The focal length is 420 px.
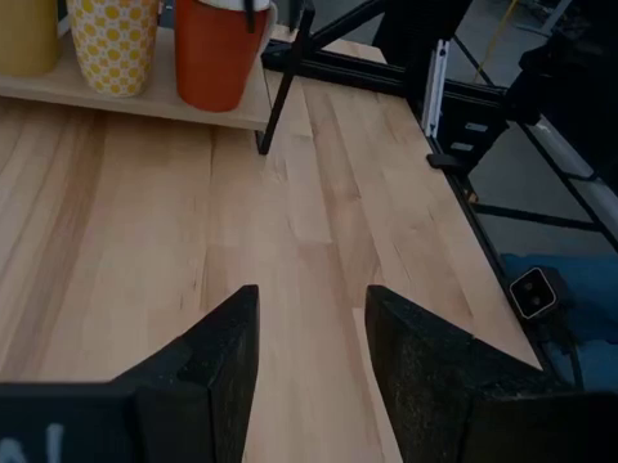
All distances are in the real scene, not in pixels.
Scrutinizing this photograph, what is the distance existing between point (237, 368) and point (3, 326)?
309mm

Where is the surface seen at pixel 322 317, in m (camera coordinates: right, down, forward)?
(0.012, 0.079, 0.386)

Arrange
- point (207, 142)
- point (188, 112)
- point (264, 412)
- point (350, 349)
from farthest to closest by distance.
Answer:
point (207, 142)
point (188, 112)
point (350, 349)
point (264, 412)

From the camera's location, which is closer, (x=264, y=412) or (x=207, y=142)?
(x=264, y=412)

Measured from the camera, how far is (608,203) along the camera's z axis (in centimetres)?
245.0

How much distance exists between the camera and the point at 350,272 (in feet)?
1.424

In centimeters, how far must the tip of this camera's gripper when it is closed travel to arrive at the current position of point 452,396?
4.8

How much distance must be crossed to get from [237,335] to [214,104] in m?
0.432

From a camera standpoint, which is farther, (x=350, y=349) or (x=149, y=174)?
(x=149, y=174)

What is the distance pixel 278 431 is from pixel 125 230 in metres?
0.224

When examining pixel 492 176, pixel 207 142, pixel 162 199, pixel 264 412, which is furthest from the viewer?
pixel 492 176

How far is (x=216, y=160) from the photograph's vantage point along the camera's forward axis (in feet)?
1.593

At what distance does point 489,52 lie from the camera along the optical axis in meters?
3.226

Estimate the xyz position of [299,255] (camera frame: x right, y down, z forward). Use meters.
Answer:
(-0.011, 0.024, 0.428)

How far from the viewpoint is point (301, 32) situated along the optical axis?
41.5cm

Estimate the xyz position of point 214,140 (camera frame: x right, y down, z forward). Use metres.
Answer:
(-0.117, -0.112, 0.508)

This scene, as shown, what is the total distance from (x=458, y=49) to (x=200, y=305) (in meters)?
3.410

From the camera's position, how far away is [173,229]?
1.309 ft

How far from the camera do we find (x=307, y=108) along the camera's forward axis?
24.61 inches

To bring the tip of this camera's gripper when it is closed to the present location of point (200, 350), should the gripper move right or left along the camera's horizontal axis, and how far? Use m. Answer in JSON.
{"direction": "left", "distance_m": 0.021}

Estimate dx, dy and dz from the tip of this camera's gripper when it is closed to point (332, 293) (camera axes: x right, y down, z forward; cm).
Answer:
(1.9, 4.1, 29.9)

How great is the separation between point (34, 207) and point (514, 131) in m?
3.037

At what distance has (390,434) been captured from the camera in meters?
0.333

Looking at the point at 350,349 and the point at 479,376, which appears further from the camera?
the point at 350,349

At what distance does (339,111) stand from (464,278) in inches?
12.53

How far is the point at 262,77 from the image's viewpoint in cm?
56.0

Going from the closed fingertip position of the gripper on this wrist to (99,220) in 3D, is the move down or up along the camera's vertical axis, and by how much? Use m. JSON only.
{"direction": "up", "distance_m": 0.031}
